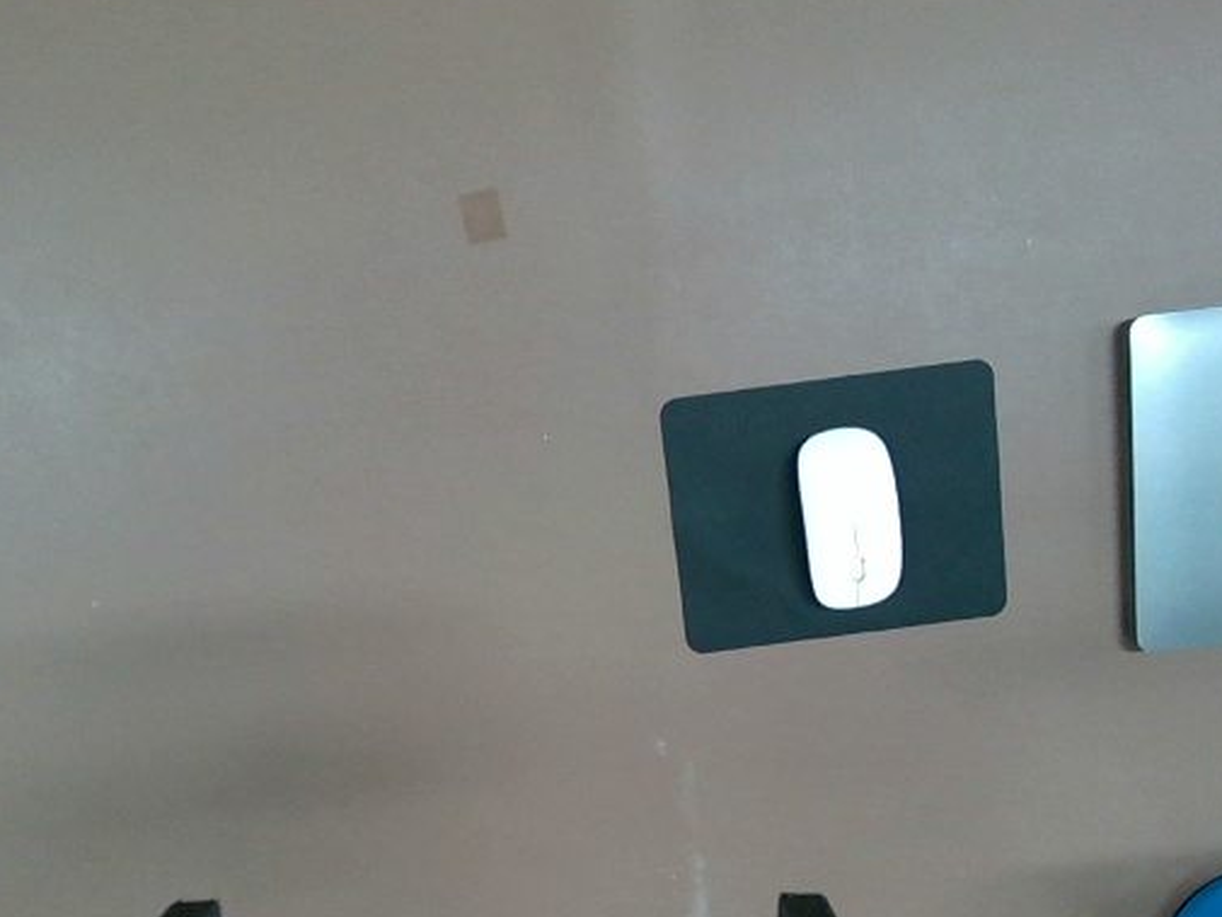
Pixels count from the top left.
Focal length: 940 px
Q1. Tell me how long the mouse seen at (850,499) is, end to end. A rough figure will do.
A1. 11 cm

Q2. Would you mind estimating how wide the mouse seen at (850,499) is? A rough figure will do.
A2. 6 cm

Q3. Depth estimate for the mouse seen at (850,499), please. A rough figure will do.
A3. 58 cm

